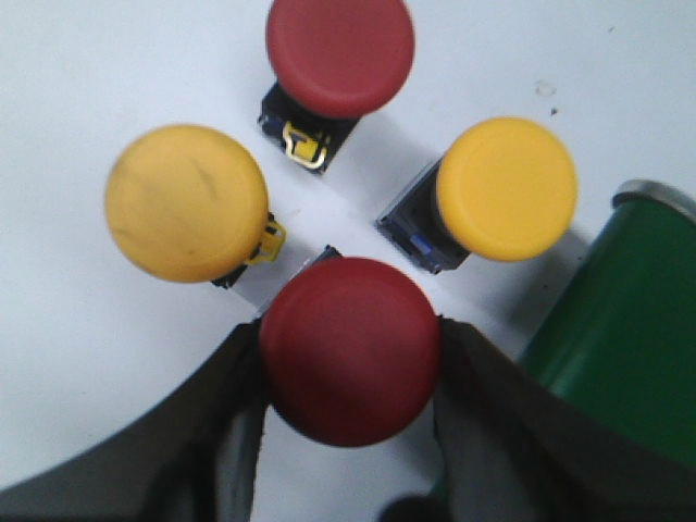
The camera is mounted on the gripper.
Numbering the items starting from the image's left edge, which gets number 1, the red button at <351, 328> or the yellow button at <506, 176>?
the red button
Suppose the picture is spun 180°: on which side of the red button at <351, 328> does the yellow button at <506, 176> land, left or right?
left
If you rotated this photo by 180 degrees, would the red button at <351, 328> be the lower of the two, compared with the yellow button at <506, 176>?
no
